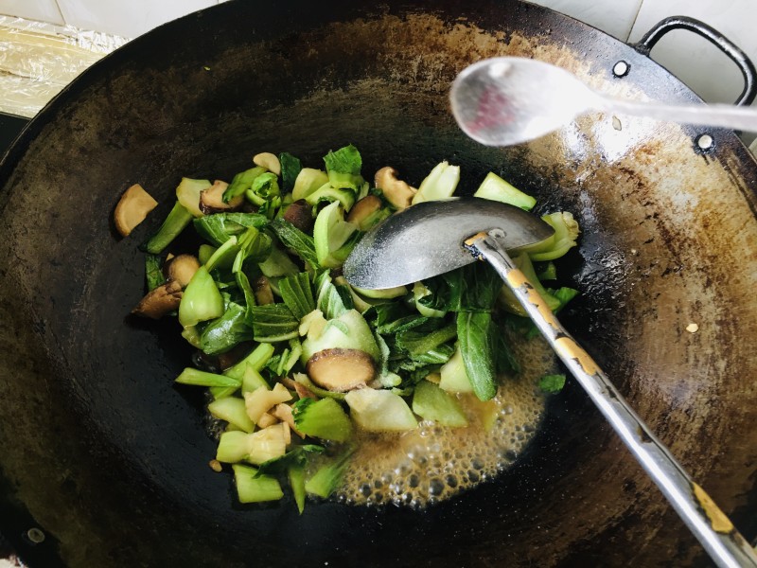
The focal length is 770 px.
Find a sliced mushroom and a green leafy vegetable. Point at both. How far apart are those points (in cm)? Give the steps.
Sliced mushroom: pixel (341, 369), depth ≈ 45.0 cm
Green leafy vegetable: pixel (477, 351), depth ≈ 45.1 cm
Gap across the image ≈ 8.0 cm
Depth gap = 45.1 - 45.0 = 0.1 cm
Total distance = sqrt(gap across the image^2 + depth gap^2) = sqrt(8.0^2 + 0.1^2) = 8.0 cm
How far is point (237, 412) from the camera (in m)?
0.453
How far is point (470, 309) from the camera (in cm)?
45.9
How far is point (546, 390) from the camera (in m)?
0.478
